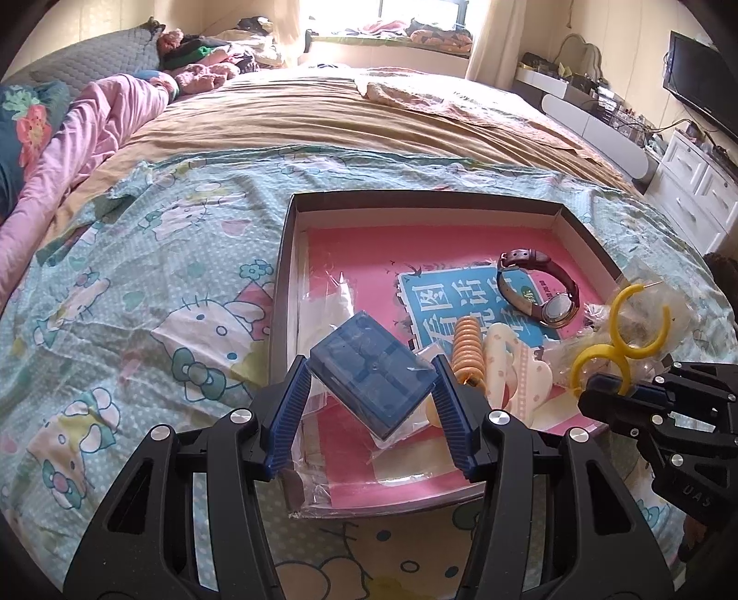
(1) In this photo, does the small blue box at pixel <373, 371> lie less than 8 centimetres from the point the shot was taken from?
Solution: no
(2) Estimate the distance that separates the small blue box at pixel <373, 371> and the tray at pixel <425, 200>. Use cm.
Solution: approximately 19.5 centimetres
(3) Along the viewing direction, how far away is the surface at <394, 483>? Use cm.
Solution: approximately 12.1 centimetres
(4) Which is further off, the surface at <427, 336> or the surface at <237, 212>?
Solution: the surface at <237, 212>
(5) Tell me how far into the scene the tray at pixel <425, 200> sits, measured from the camera. Use cm.
Solution: approximately 24.8 centimetres
